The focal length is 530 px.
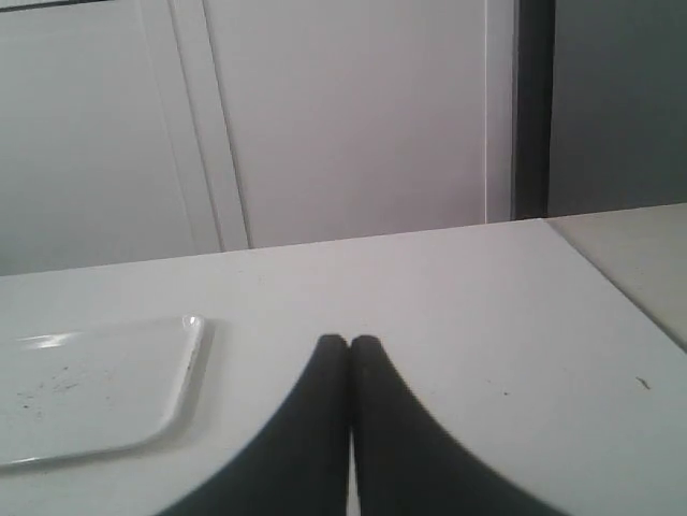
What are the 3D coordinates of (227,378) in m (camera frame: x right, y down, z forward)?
(-0.101, 0.126, 0.462)

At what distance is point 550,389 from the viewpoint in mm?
418

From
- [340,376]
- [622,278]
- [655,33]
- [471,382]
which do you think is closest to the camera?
[340,376]

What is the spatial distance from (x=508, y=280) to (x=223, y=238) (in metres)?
0.491

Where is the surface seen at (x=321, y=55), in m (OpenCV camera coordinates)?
(-0.032, -0.268, 0.797)

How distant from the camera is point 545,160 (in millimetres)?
862

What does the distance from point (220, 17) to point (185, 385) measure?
54.8 centimetres

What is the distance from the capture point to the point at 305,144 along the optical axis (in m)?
0.842

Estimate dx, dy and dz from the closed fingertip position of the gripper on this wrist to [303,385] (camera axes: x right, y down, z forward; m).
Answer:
(-0.006, -0.005, -0.027)

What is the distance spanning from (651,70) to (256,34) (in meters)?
0.566

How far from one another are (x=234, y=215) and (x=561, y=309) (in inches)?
21.24

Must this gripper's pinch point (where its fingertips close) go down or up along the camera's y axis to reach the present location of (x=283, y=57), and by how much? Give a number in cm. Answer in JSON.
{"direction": "up", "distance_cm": 29.6}

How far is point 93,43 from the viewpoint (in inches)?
30.71

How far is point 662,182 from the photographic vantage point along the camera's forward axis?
791 millimetres

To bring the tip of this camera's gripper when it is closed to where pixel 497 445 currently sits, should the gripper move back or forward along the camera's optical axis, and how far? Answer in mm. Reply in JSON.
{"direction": "forward", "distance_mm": 248}

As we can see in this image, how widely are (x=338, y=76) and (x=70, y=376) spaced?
547mm

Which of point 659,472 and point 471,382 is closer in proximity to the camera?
point 659,472

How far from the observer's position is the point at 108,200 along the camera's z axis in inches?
33.89

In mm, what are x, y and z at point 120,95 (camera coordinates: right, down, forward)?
(-335, -209, 805)

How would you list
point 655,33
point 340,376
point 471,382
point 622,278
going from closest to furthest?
point 340,376, point 471,382, point 622,278, point 655,33

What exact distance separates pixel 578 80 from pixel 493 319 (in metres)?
0.490

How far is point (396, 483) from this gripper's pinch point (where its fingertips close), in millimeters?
55

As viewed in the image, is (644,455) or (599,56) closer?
(644,455)

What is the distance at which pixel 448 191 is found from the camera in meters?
0.876

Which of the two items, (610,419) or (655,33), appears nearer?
(610,419)

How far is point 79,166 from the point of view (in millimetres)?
840

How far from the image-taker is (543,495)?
0.330 metres
